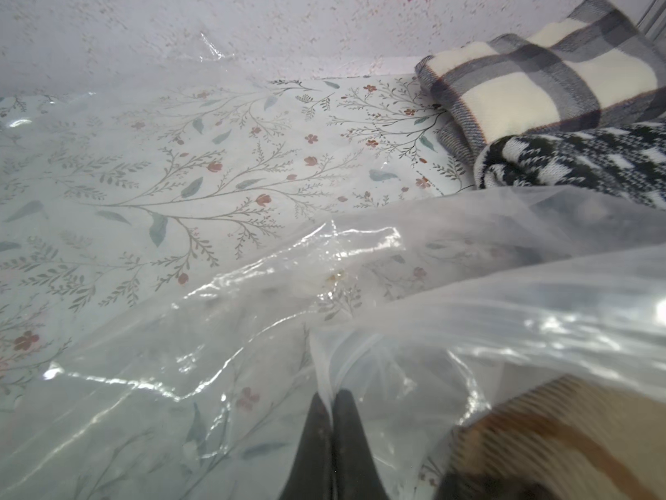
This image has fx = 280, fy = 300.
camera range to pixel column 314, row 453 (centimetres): 7
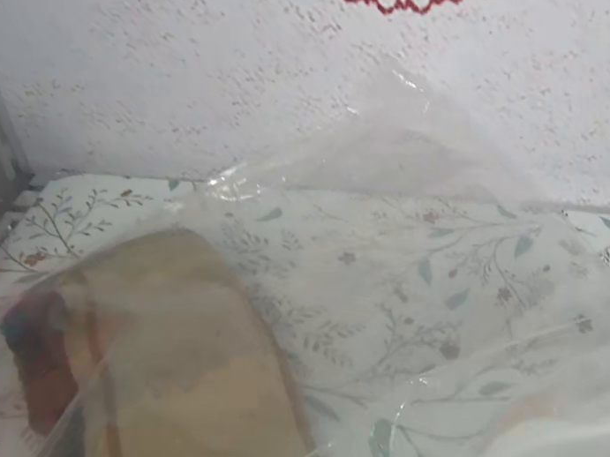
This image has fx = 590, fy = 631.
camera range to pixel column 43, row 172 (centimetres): 69
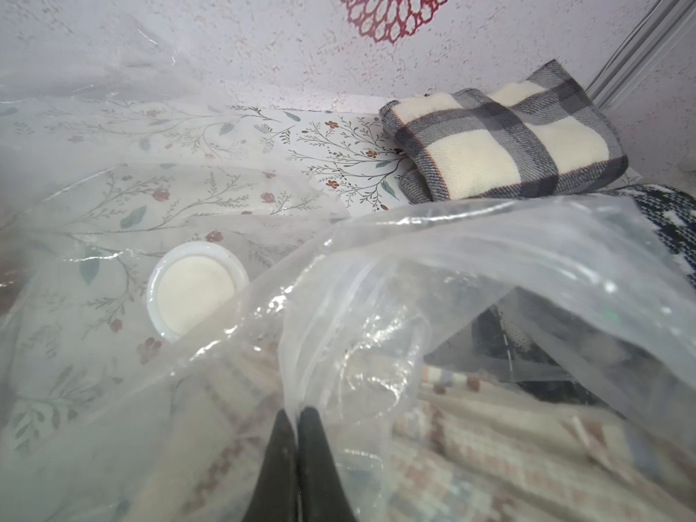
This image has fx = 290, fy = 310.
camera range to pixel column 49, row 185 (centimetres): 23
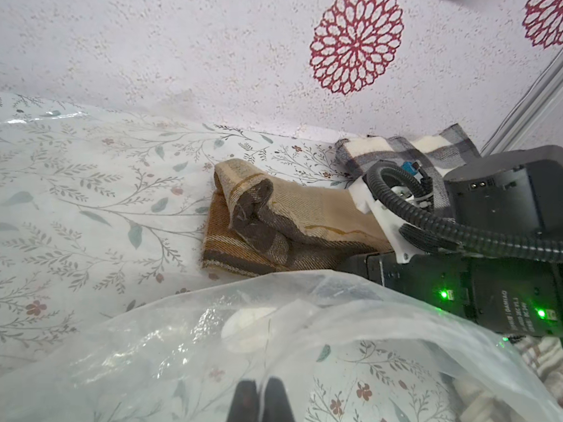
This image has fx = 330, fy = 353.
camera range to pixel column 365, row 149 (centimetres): 54
